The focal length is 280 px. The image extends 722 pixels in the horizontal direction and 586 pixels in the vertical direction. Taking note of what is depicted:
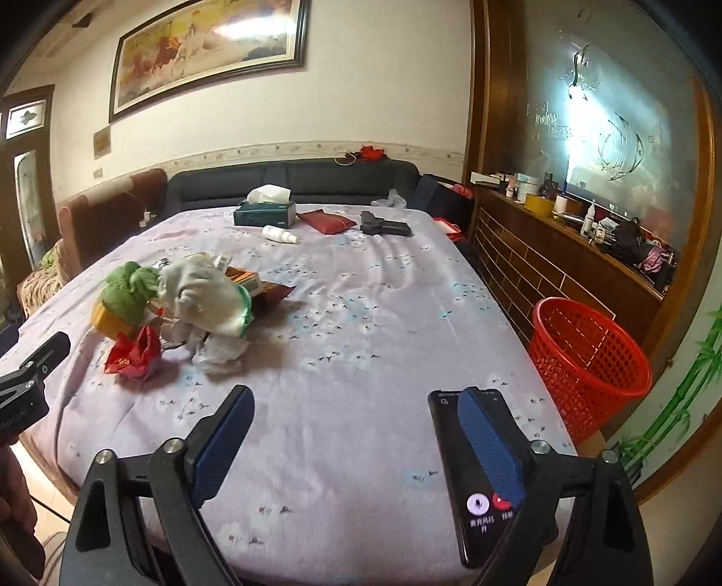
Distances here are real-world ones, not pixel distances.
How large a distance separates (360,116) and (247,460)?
1.952 metres

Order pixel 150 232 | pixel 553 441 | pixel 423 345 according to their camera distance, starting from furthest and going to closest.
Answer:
pixel 150 232 > pixel 423 345 > pixel 553 441

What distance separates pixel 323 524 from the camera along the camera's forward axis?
139mm

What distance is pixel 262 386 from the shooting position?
9.44 inches

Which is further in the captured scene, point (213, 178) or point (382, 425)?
point (213, 178)

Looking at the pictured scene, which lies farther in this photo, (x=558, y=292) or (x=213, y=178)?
(x=213, y=178)

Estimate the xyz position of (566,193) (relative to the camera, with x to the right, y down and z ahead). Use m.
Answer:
(0.725, -0.406, 0.682)

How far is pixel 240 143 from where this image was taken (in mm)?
1600

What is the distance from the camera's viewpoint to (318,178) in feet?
5.050

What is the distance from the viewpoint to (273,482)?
16.2 centimetres

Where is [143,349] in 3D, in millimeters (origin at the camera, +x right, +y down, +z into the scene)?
(-212, 38, 215)

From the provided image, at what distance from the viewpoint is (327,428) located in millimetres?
209

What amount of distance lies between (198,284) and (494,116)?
155.7 centimetres

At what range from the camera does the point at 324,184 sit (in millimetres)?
1549

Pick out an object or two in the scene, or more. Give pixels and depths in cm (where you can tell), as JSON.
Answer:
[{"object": "white bottle", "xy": [280, 235], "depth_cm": 53.9}, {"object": "tissue box", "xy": [264, 212], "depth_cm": 60.3}, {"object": "basket", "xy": [587, 356], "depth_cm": 33.7}, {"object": "clear bag", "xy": [217, 347]}, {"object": "red pouch", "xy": [332, 221], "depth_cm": 62.4}, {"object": "phone", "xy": [474, 478], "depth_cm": 16.0}]

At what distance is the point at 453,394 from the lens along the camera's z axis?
232 mm

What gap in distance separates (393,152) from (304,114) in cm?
66.6

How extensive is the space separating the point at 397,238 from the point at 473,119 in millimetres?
1321
